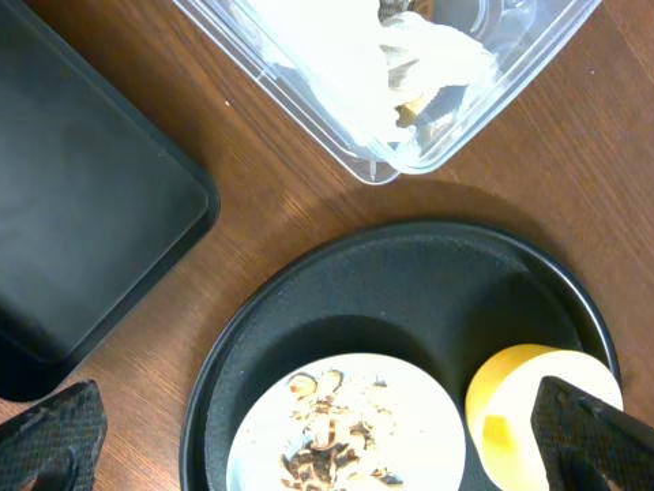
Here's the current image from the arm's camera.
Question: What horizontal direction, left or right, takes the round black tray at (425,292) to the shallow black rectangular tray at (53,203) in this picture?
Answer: Left.

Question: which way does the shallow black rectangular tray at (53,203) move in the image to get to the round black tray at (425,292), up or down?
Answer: Down.

